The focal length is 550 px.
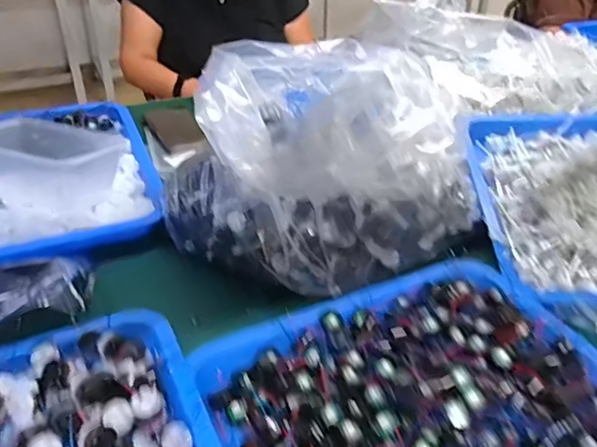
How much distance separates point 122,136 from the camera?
0.797 meters

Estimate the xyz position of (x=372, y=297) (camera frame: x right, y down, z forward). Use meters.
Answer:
(0.068, 0.068, 0.504)

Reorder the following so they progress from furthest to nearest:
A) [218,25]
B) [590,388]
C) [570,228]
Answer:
[218,25] > [570,228] > [590,388]

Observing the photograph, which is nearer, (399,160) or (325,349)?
(325,349)

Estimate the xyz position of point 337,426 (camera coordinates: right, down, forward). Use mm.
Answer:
(27, 143, 385)

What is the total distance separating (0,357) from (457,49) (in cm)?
75.3

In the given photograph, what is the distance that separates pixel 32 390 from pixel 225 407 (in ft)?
0.462

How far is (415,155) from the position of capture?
0.545 metres

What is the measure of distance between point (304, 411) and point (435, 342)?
0.130m

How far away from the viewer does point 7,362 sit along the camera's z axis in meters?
0.437

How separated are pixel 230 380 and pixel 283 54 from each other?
388 mm

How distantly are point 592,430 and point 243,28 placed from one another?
1.166 metres

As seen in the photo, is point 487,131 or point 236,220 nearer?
point 236,220

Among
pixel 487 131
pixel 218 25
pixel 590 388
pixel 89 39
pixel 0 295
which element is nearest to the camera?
pixel 590 388

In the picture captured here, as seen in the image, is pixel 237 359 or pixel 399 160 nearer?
pixel 237 359

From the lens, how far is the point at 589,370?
45.3 centimetres

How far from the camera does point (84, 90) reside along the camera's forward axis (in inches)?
96.26

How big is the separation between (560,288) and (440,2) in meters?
0.544

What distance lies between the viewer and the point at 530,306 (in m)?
0.501

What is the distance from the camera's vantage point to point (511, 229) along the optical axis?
585 mm

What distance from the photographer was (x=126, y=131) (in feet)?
2.551

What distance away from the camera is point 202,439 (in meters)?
0.387

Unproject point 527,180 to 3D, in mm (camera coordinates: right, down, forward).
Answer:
(264, -49, 634)
